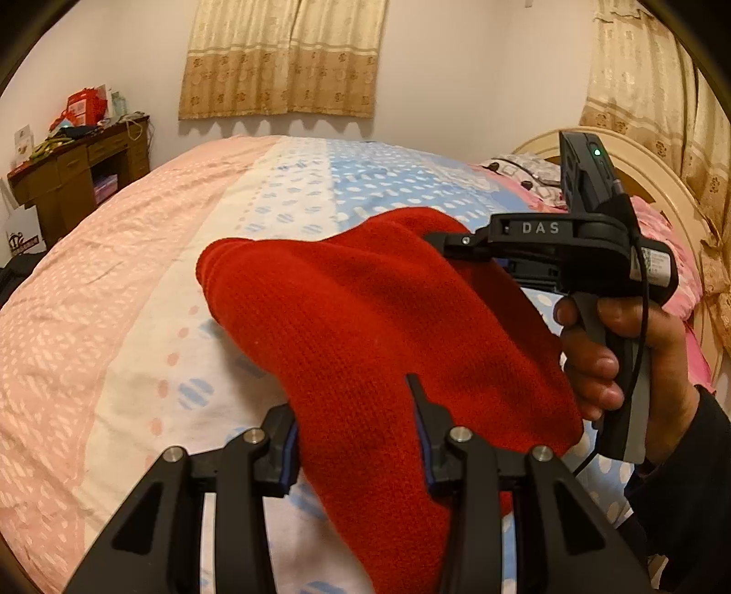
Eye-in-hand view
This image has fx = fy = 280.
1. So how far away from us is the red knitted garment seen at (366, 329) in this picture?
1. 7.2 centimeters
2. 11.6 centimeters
2.
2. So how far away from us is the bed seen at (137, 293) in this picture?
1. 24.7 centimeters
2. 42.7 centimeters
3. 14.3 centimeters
1.
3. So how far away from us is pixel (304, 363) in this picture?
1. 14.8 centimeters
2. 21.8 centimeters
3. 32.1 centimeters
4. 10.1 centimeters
4.
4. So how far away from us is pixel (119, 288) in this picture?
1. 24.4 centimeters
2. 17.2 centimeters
1.
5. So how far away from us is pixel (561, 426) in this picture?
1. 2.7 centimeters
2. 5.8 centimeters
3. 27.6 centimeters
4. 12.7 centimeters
4.
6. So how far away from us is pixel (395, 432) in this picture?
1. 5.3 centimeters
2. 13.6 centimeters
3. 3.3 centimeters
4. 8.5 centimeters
4.
